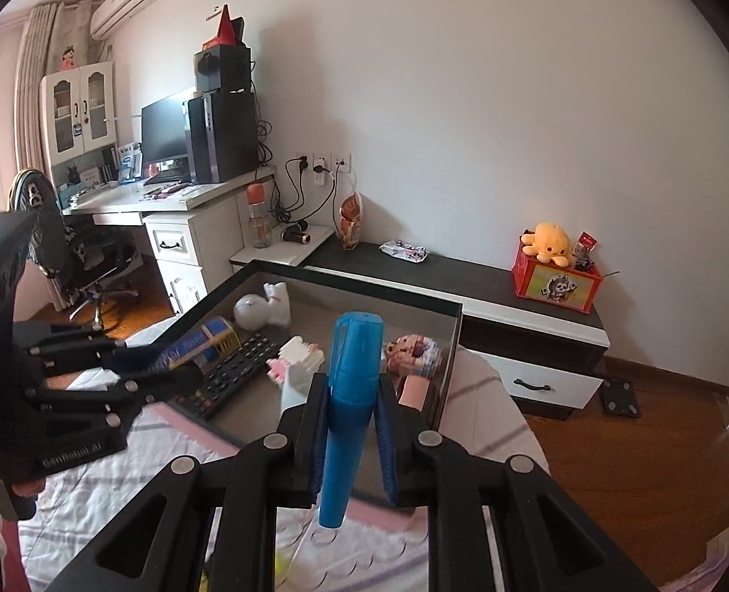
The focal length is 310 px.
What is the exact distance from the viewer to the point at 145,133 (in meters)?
1.19

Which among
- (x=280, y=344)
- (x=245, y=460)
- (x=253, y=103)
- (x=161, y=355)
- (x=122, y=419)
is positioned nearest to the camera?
(x=245, y=460)

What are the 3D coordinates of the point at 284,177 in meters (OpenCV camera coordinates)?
(-0.358, -0.541, 1.287)

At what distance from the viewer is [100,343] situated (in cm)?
13.4

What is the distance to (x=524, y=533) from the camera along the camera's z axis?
44 millimetres

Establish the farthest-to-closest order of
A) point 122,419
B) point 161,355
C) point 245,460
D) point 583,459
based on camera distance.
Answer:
point 583,459
point 161,355
point 122,419
point 245,460

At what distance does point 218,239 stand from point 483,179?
1.03 metres

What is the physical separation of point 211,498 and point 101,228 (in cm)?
205.2

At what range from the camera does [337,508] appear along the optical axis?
0.369 ft

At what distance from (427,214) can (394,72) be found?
23.57 inches

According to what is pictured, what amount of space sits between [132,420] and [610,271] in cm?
151.2

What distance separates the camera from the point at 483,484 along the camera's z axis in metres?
0.06

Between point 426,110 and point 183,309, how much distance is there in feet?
4.25

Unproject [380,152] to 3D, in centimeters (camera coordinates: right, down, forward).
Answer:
(6.7, -57.1, 112.5)

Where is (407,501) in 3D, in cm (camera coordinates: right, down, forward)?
(1.2, 5.2, 6.5)

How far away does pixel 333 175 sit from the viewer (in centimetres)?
121.2

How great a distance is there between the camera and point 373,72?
3.115ft

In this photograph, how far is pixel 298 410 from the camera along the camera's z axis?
0.10 m

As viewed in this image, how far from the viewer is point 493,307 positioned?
0.96 meters

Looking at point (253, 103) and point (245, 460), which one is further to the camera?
point (253, 103)

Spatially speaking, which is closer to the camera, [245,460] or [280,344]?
[245,460]

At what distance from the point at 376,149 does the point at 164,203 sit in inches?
32.96

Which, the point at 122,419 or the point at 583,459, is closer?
the point at 122,419
